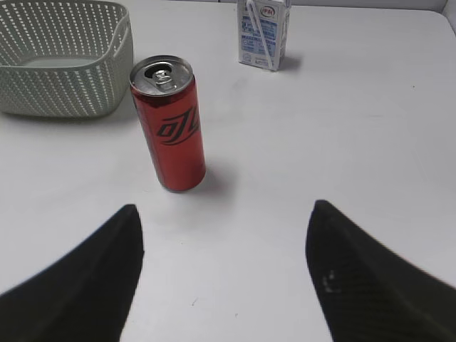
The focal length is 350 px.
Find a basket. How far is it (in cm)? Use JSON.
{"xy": [45, 32], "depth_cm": 52.7}
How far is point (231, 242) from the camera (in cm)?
34.4
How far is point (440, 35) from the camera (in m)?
0.549
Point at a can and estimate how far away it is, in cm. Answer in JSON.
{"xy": [162, 80], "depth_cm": 28.8}
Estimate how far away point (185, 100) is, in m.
0.293
